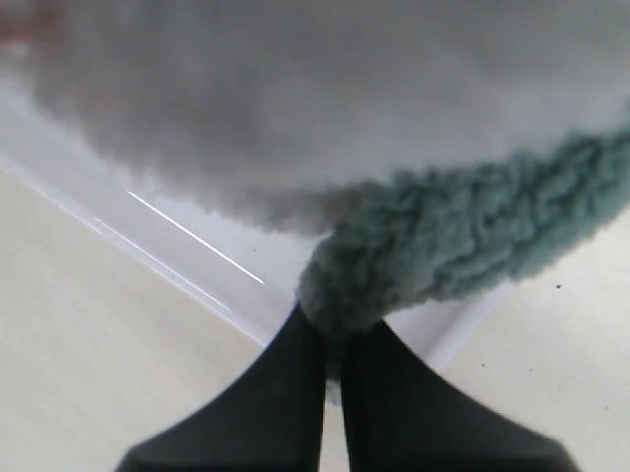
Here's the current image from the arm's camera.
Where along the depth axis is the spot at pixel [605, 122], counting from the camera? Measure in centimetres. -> 17.3 cm.
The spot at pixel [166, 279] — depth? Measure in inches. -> 8.0 in.
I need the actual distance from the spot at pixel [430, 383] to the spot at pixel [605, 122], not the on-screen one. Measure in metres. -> 0.142 m.
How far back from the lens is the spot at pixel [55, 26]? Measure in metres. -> 0.185 m.
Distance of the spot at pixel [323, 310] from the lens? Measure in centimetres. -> 10.4 cm.
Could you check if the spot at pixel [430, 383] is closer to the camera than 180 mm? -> Yes.
